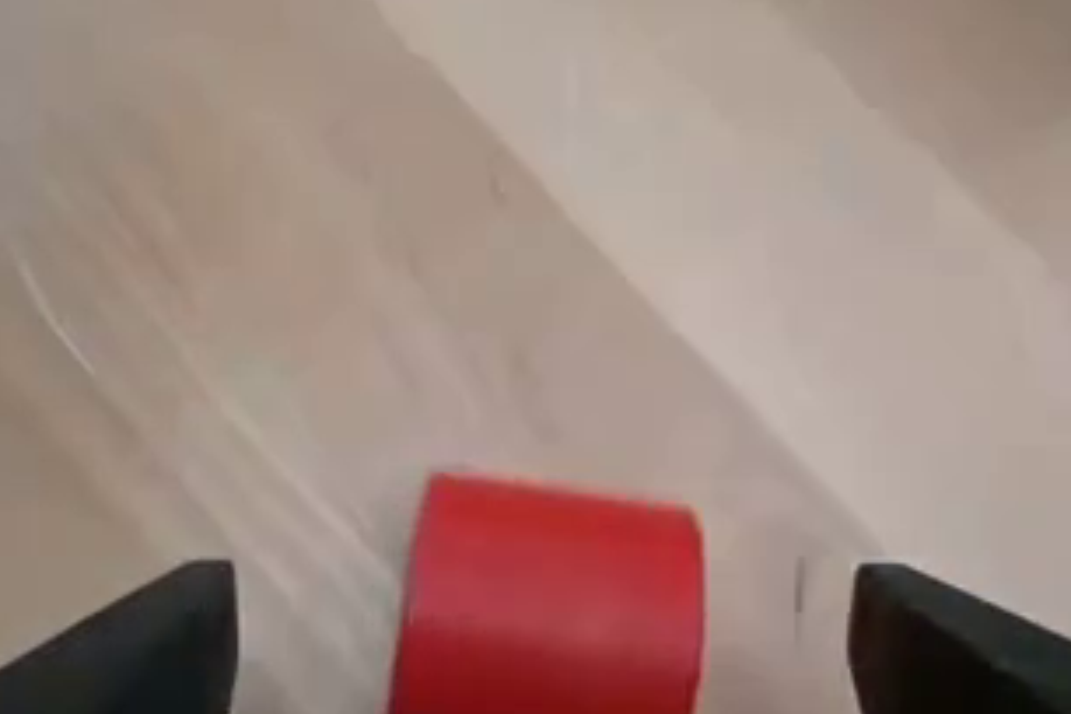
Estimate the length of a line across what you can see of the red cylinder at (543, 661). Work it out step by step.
Actual span ≈ 3.0 cm
Endpoints: (402, 640), (699, 685)
Span in the image = sqrt((699 - 402)^2 + (685 - 640)^2) = 300 px
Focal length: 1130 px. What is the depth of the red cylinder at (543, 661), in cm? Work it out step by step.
Distance = focal length * actual span / span in the image = 1130 * 3.0 / 300 = 11.3 cm
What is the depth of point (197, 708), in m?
0.093
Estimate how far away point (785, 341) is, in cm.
14.5
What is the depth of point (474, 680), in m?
0.111
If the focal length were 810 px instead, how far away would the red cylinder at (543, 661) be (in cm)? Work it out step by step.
Distance = focal length * actual span / span in the image = 810 * 3.0 / 300 = 8.1 cm
